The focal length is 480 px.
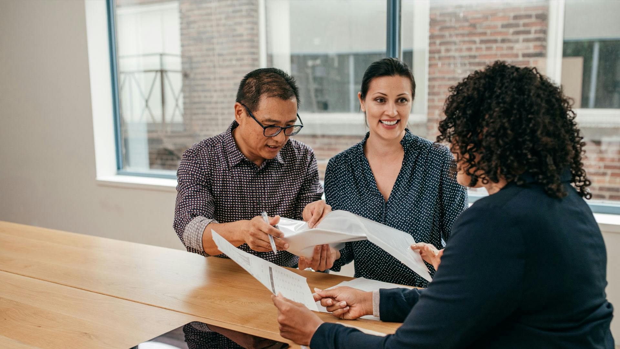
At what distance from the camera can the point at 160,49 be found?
3.98m

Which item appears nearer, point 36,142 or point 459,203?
point 459,203

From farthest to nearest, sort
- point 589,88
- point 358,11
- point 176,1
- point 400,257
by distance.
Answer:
point 176,1, point 358,11, point 589,88, point 400,257

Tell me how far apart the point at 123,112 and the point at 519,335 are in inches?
155

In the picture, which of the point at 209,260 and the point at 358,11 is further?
the point at 358,11

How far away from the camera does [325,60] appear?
3.39m

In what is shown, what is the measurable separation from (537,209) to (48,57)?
4164 mm

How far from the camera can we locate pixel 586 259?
2.68 ft

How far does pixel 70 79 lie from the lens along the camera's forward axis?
3.88 m

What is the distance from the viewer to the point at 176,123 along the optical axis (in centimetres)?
400

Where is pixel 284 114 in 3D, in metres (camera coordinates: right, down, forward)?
(-0.09, -0.22, 1.77)

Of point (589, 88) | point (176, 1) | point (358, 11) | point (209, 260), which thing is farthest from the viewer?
point (176, 1)

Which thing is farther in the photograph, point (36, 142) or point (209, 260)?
point (36, 142)

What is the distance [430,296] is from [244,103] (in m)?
1.18

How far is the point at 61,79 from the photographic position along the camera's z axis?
392cm

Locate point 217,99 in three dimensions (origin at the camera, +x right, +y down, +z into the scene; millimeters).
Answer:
(-747, -602, 3834)

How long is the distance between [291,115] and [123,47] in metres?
2.86

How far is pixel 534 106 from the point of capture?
833 millimetres

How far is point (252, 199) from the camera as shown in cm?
194

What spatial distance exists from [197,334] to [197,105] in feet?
9.60

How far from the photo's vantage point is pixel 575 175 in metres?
0.97

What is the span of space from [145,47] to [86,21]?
484mm

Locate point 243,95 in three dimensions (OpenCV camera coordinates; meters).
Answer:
(-0.26, -0.30, 1.83)
